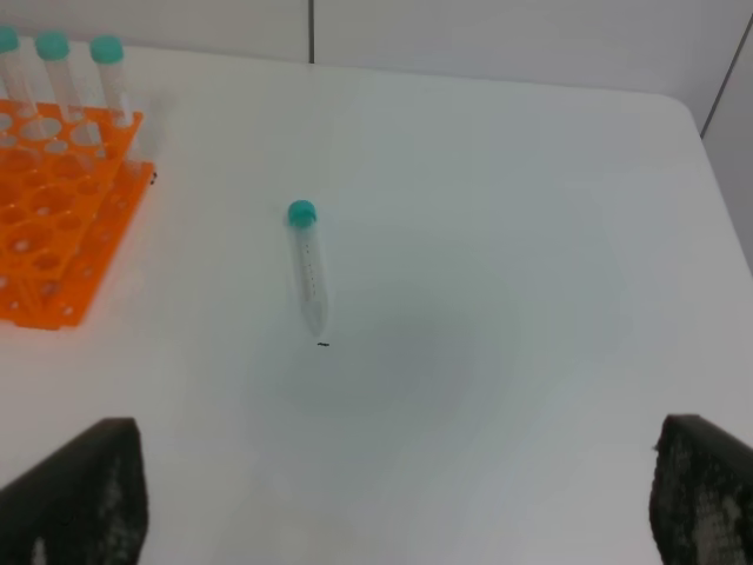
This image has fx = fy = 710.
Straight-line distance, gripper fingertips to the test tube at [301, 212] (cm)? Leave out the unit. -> 43.8
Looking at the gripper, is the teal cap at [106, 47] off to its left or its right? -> left
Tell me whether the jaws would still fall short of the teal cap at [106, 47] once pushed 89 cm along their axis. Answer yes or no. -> No
